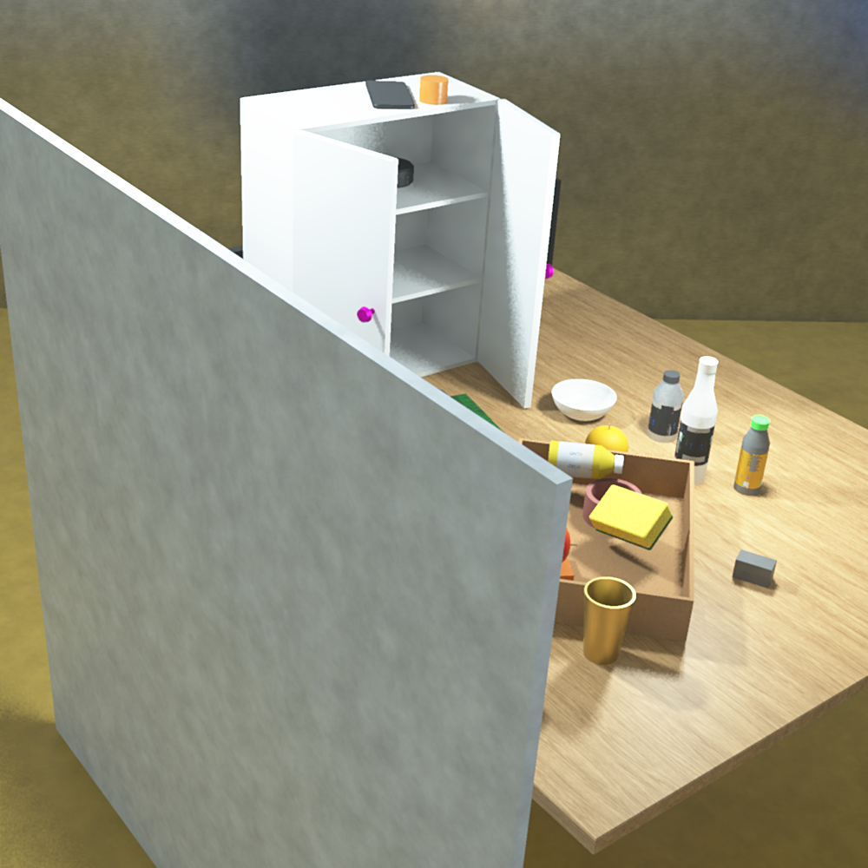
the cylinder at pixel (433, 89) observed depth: 2.36 m.
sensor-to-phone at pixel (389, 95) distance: 2.39 m.
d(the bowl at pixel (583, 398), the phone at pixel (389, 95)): 0.68 m.
